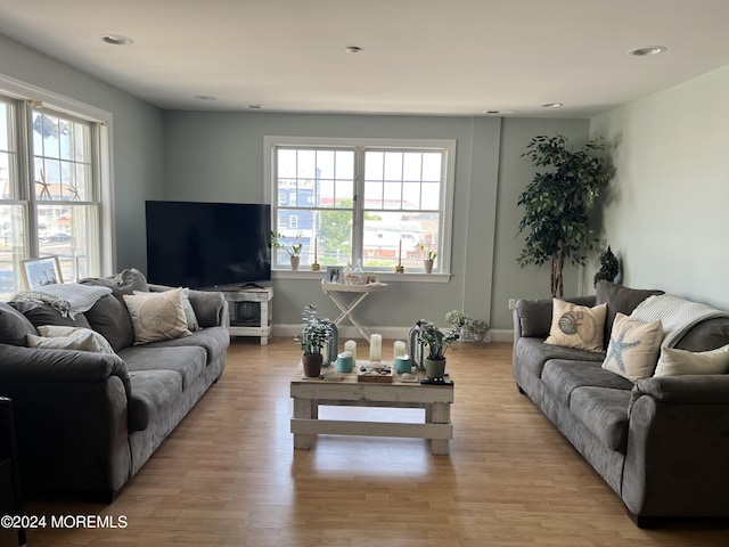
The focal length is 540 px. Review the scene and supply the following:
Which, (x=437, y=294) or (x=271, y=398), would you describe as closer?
(x=271, y=398)

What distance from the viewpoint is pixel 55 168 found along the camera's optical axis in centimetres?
392

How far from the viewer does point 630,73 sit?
12.0 ft

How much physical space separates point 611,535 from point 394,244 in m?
3.86

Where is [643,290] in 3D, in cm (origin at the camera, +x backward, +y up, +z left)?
(-401, -12, -207)

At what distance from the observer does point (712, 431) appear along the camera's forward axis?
2.35 m

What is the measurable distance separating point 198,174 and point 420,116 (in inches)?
95.4

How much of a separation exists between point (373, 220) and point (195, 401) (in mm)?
2883

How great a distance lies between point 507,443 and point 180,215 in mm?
3493

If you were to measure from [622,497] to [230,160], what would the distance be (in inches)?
185

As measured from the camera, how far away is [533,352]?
383 cm

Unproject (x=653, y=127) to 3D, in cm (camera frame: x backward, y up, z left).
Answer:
(-433, 117, -231)

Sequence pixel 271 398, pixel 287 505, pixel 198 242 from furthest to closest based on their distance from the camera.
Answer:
pixel 198 242 > pixel 271 398 > pixel 287 505

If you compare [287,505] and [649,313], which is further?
[649,313]

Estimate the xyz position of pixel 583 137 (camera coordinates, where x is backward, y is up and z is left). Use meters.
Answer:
(-5.58, 1.41, -2.27)

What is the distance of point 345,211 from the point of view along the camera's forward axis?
19.1 ft

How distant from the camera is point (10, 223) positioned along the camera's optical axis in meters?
3.44

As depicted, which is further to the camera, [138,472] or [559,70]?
[559,70]

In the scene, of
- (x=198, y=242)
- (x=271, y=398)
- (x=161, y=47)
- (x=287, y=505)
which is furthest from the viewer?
(x=198, y=242)

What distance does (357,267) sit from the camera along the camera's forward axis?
575cm

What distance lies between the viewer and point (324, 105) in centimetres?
513

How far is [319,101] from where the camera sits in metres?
4.96

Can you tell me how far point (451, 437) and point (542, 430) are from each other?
0.79m
